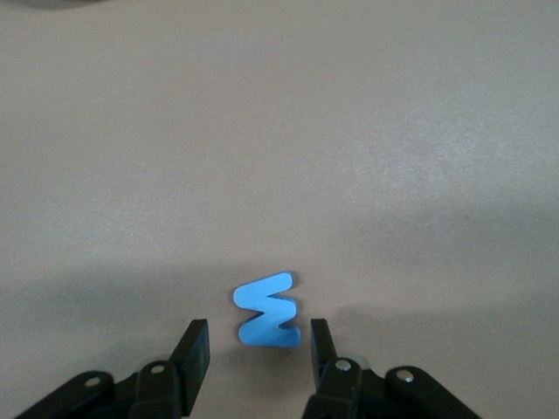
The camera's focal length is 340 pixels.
What's the range from the camera to the blue E-like letter, in centimeters? Format: JSON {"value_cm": 18}
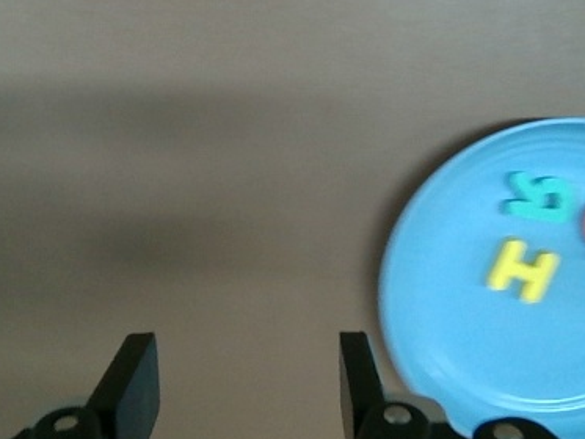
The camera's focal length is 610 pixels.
What's the range from the camera to the blue plate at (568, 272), in centimeters? Format: JSON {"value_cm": 35}
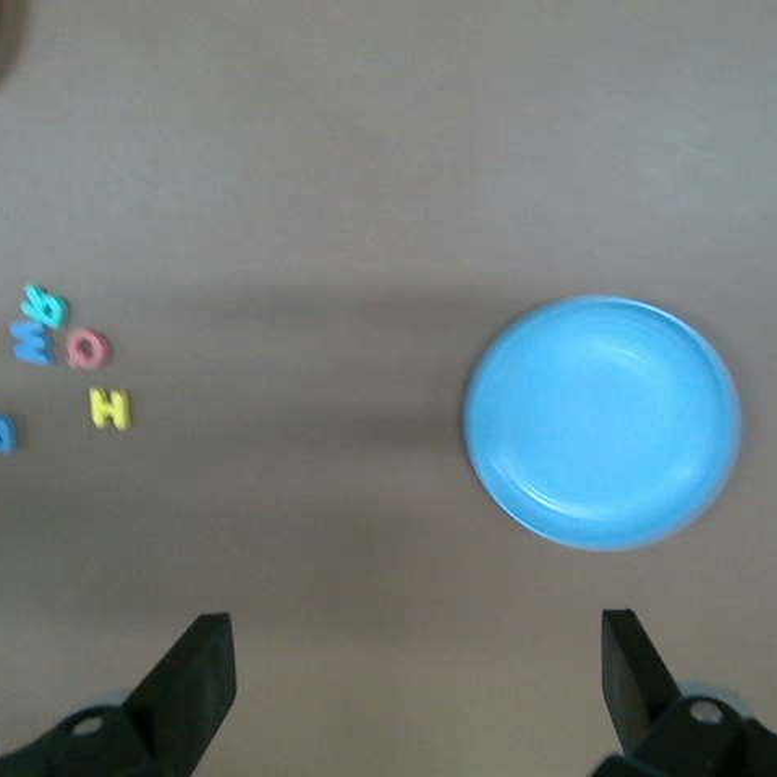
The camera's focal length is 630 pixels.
What's the range from the camera to the blue plate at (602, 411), in centimeters? Format: JSON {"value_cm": 49}
